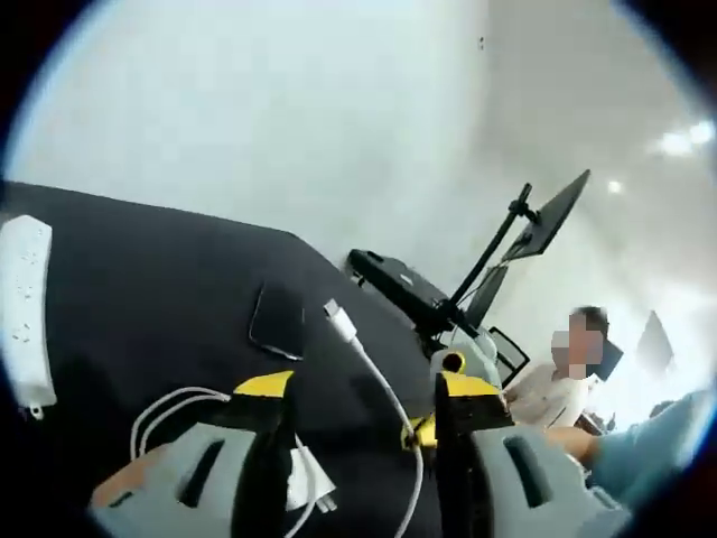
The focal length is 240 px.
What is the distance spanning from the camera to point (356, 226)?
1112 mm

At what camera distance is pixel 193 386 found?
0.495 feet

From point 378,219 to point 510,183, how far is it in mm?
1536

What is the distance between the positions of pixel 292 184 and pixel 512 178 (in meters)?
2.073

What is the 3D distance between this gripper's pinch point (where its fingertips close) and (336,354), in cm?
23.8

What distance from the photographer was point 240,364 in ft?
0.699

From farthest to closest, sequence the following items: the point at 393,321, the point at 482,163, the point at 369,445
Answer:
the point at 482,163 > the point at 393,321 > the point at 369,445

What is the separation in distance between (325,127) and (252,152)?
0.233 m

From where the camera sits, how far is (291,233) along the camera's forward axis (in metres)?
0.789

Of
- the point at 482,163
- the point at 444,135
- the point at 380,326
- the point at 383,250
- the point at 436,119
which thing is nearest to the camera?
the point at 380,326

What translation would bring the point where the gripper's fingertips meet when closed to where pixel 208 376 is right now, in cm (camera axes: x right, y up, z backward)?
(-14.2, -4.8, -4.8)

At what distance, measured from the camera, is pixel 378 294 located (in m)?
1.327

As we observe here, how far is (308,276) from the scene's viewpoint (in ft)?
1.818

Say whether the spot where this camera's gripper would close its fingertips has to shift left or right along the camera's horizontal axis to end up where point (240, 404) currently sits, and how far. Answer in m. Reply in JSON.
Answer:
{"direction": "left", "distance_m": 0.044}

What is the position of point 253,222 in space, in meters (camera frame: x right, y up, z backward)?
(-0.310, 0.137, -0.616)

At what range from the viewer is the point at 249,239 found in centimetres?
51.9

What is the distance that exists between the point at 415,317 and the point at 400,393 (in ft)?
2.880

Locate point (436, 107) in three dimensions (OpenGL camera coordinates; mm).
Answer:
(355, 789, -907)

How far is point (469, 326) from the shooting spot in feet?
2.384

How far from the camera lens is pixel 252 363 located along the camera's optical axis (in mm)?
226

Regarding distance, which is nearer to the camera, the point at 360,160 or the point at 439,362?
the point at 439,362

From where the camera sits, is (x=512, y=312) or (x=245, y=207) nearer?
(x=245, y=207)

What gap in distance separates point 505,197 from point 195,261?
7.614 ft

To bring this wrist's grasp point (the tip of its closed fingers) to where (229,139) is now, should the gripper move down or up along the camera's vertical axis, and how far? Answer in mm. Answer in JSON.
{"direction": "up", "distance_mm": 334}

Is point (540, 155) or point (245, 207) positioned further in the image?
point (540, 155)

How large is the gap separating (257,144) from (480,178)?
6.750 ft

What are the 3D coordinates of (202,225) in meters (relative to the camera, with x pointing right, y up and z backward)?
(-0.340, 0.095, -0.414)
